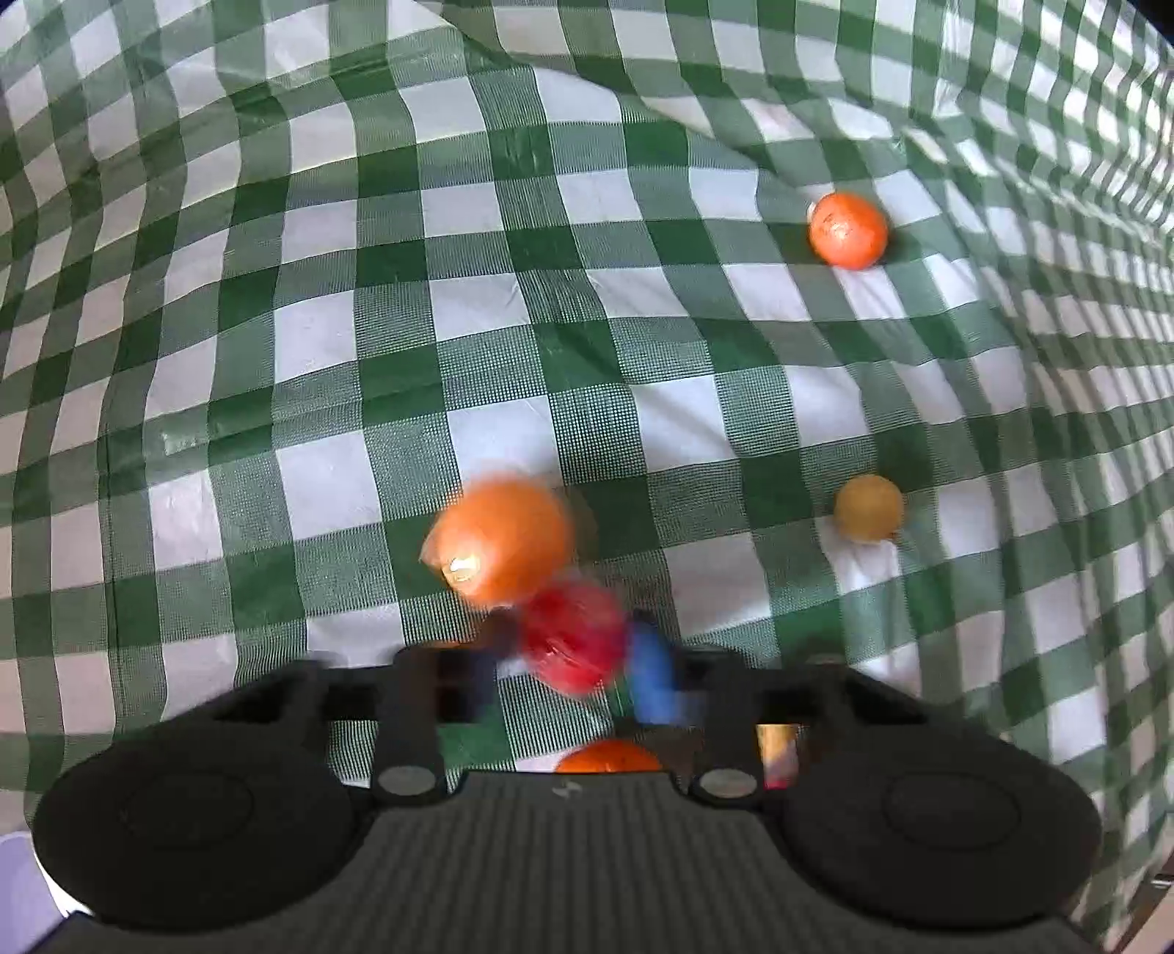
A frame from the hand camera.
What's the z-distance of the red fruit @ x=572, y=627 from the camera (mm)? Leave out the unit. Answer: 135
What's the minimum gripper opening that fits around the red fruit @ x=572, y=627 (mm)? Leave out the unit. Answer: 28
